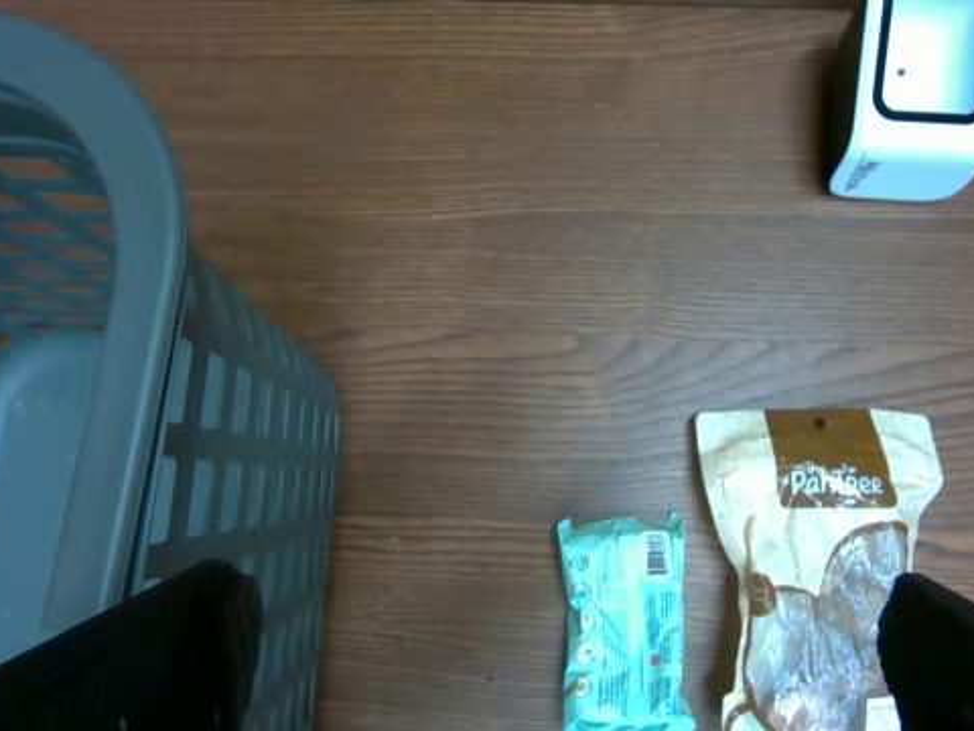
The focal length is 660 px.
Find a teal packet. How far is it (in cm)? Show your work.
Location: (623, 555)
Edge pixels: (569, 626), (683, 622)
Size in the image = √((683 - 569)² + (626 - 622)²) = 114 px
Actual size ≈ 6.7 cm
Depth = focal length × actual size / size in the image = 660 × 6.7 / 114 = 38.8 cm
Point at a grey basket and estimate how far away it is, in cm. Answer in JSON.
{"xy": [126, 423], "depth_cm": 13.1}
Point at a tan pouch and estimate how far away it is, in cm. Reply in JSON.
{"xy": [820, 478], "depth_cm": 39.1}
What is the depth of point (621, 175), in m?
0.462
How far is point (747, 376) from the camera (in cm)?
43.6
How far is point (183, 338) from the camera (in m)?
0.198
